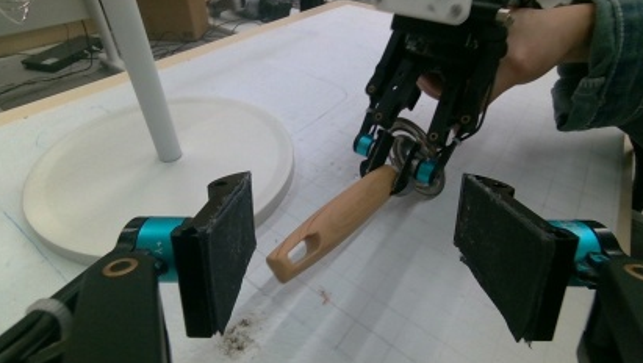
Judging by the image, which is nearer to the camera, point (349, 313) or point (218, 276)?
point (218, 276)

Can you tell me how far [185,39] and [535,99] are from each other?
2.246 meters

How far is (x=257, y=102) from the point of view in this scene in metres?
0.382

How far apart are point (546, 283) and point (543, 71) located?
0.785ft

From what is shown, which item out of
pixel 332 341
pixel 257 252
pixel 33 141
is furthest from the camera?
pixel 33 141

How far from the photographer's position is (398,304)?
0.677ft

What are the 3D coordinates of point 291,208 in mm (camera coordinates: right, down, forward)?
(-23, 21, 262)

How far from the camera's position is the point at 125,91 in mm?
392

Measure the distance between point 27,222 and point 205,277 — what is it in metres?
0.252

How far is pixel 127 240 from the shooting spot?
77 millimetres

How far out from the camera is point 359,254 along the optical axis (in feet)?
0.763

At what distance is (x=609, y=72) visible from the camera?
9.76 inches

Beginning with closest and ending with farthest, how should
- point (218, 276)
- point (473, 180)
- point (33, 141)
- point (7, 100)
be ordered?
point (218, 276), point (473, 180), point (33, 141), point (7, 100)

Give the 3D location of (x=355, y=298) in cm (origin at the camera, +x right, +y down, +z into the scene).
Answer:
(2.1, 7.1, 20.8)

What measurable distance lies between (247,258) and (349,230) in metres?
0.110

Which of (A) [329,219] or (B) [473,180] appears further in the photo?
(A) [329,219]

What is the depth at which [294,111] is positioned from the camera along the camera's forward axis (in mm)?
370

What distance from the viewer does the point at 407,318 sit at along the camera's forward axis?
0.200 m

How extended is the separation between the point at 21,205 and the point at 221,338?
19.5cm

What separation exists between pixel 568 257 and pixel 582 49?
27.1 cm

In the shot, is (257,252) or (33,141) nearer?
(257,252)

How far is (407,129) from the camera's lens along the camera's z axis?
0.243 meters

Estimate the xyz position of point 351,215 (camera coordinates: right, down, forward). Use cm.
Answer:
(1.8, 2.0, 20.0)
